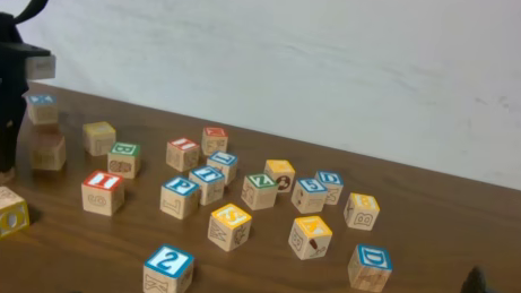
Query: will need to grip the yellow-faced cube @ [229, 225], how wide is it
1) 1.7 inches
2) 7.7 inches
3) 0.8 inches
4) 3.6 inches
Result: 1
